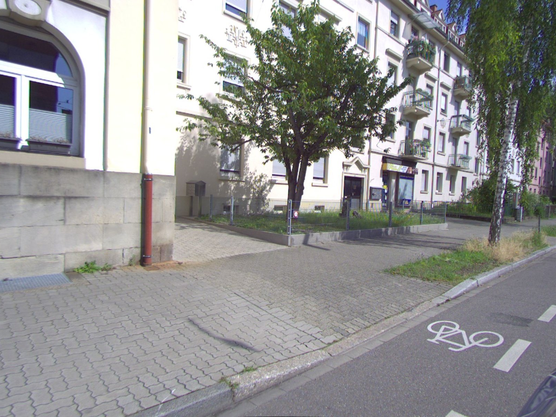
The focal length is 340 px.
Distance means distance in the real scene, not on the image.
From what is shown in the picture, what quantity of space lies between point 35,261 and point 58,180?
1.16 m

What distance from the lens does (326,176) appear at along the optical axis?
18844 millimetres

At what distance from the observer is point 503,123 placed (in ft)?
32.5

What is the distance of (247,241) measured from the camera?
8799 mm

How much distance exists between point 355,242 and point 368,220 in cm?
203

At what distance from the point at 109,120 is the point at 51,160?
41.0 inches

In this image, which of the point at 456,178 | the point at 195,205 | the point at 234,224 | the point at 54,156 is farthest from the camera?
the point at 456,178

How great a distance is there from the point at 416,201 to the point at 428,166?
10.9 ft

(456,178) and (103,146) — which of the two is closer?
(103,146)

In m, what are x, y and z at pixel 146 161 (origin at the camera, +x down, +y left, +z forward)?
(-0.78, 2.28, 6.00)

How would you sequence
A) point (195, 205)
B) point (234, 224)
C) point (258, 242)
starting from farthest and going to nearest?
point (195, 205) → point (234, 224) → point (258, 242)

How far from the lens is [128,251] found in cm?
589

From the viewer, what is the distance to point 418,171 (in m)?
24.9

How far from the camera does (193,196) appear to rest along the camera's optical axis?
1333 centimetres

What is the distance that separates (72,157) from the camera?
5.37 meters

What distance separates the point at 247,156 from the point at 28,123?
10.1 meters

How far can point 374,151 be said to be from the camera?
21.6m

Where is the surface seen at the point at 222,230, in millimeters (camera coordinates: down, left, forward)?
(623, 1627, 10115)

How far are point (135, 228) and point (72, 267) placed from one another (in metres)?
1.08

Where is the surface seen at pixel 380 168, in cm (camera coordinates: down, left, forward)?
(-251, -665, 2221)

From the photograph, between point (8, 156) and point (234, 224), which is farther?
point (234, 224)

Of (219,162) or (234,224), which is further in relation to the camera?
(219,162)

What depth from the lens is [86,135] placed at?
5.52m
